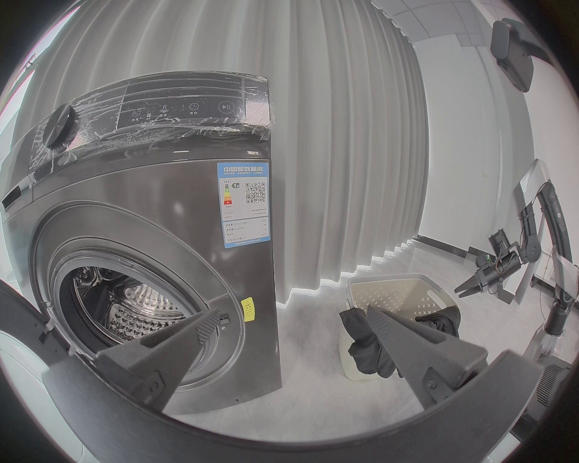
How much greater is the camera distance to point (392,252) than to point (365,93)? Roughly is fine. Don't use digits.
Seventy-five centimetres
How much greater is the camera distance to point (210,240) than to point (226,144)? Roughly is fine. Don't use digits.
Three centimetres
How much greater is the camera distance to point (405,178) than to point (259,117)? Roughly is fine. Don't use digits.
One hundred three centimetres
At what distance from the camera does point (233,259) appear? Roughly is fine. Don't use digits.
Twenty-one centimetres
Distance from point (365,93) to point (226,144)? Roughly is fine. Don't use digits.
One hundred eleven centimetres
